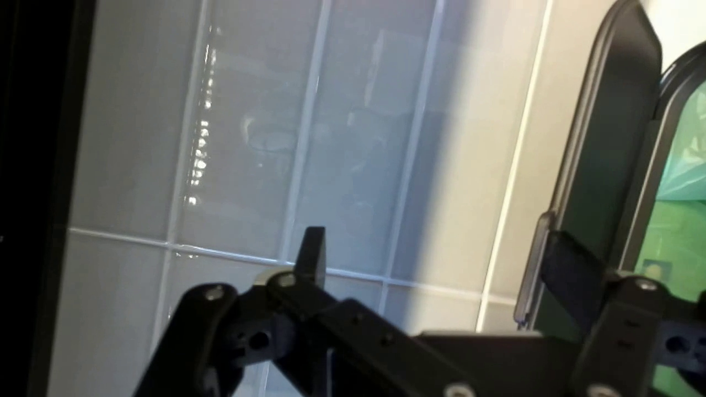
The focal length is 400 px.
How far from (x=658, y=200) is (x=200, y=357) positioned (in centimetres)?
27.6

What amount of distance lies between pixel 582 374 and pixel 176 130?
0.372 m

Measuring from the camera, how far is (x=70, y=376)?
0.386m

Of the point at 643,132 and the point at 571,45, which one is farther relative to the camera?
the point at 571,45

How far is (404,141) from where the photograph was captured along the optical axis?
390 millimetres

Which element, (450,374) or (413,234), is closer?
(450,374)

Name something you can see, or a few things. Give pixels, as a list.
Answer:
- raised lid [614,137]

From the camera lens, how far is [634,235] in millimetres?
226

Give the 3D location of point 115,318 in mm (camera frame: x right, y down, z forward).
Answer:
(-228, 113, 384)

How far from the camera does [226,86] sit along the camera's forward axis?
369mm

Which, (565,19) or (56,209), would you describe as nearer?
(56,209)

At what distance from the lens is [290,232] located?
1.277 ft

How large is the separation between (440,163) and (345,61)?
0.133 meters

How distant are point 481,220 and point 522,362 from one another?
33.2 centimetres

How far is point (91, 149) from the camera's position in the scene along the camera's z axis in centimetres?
36.4

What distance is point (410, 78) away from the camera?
0.384 m

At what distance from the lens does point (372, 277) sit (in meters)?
0.402

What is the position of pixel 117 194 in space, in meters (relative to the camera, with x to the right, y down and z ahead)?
(-0.218, -0.005, 0.371)
